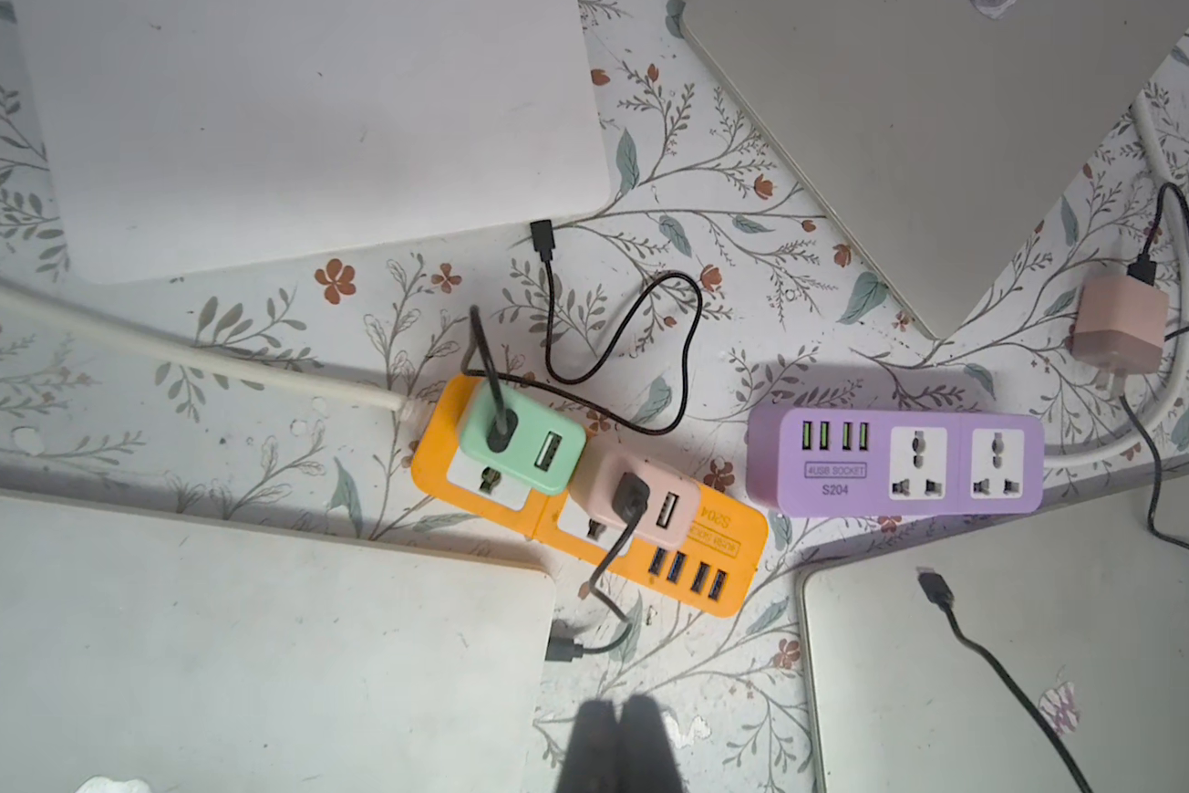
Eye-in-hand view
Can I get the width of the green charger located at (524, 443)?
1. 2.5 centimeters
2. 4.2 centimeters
1. 2.5 centimeters
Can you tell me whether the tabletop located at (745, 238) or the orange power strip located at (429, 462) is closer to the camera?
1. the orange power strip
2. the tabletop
1. the orange power strip
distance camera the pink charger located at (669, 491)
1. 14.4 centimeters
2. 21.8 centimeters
2. 21.8 centimeters
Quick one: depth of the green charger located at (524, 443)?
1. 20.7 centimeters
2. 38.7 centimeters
1. 20.7 centimeters
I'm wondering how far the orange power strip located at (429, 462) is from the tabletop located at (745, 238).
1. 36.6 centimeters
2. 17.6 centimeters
2. 17.6 centimeters
